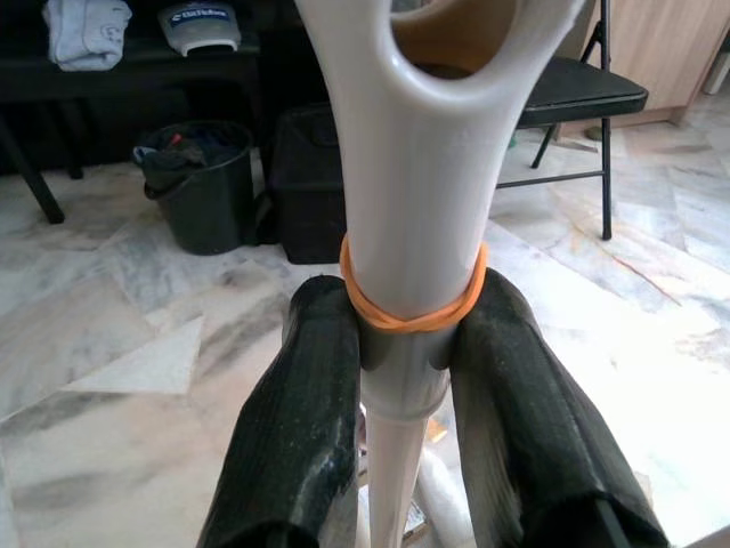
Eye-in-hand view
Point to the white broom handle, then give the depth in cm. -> (416,227), 6.4 cm
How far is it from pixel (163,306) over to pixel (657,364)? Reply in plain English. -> The segment joining pixel (163,306) and pixel (657,364) has a length of 112.4 cm.
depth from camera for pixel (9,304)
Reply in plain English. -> Seen from the camera, pixel (9,304) lies at a depth of 110.5 cm.
